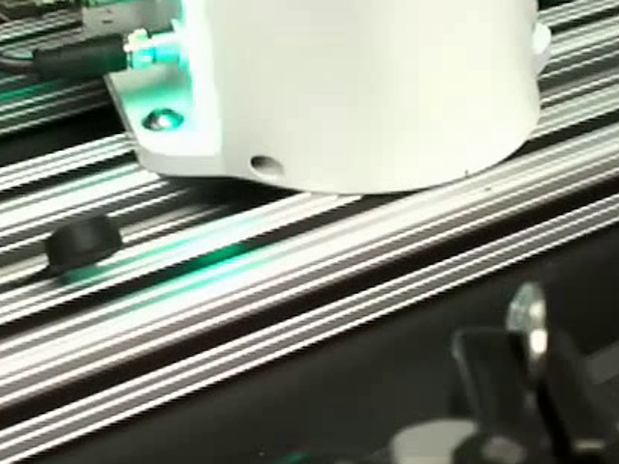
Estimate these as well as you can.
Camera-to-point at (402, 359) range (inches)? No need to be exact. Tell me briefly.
Estimated at 15 inches.
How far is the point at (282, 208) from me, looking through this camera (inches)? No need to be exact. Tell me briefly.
Estimated at 15 inches.
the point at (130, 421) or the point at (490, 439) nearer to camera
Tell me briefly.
That would be the point at (490, 439).
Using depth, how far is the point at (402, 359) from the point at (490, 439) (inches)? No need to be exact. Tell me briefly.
approx 10 inches
